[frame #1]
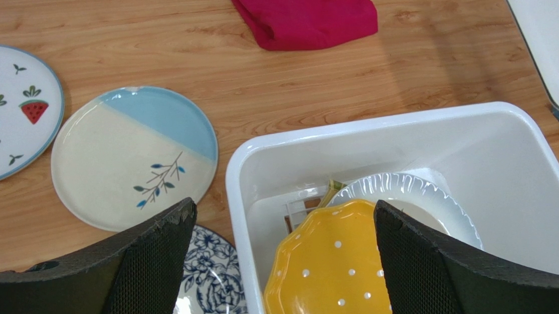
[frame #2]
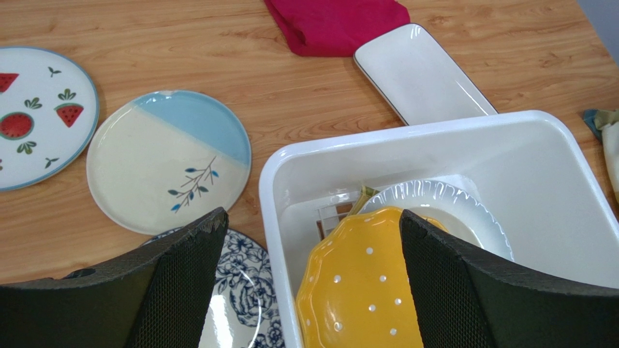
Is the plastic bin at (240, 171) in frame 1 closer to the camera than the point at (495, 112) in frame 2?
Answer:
Yes.
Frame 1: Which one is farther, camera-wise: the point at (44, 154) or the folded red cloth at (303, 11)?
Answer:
The folded red cloth at (303, 11).
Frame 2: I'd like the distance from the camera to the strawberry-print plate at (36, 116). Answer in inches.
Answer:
16.3 inches.
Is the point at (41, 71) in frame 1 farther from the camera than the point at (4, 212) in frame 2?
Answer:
Yes.
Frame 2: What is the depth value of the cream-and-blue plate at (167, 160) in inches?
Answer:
16.7 inches.
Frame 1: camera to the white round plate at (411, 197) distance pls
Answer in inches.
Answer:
15.1 inches.
